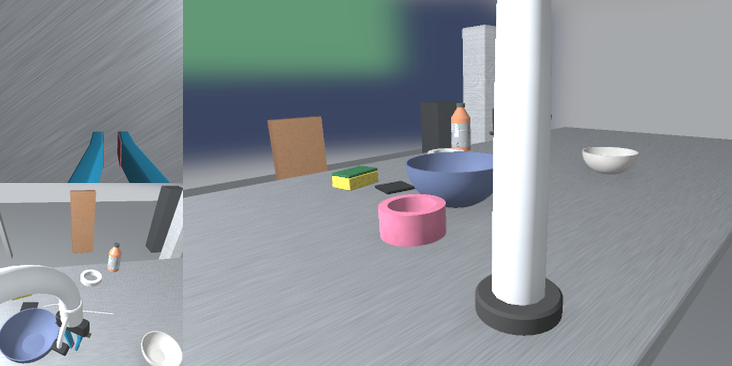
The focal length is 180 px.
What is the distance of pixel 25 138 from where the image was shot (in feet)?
0.55

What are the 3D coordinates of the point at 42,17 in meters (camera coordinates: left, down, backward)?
(0.037, -0.056, -0.139)

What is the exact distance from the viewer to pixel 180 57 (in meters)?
0.14

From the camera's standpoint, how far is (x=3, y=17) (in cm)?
14.1

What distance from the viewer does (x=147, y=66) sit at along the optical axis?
144mm

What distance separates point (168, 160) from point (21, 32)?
0.17 metres

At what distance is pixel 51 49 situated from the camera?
14.5 cm

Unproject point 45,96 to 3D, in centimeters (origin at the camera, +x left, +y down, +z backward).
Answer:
(4.0, 0.5, -15.6)

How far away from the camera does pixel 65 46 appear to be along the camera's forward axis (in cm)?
14.4

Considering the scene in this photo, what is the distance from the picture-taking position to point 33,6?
0.452 feet

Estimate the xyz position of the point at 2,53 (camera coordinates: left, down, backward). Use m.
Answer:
(0.071, -0.030, -0.148)

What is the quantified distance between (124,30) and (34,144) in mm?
128

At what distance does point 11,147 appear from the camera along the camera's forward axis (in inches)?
6.71

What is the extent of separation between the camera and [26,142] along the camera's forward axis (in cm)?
16.8
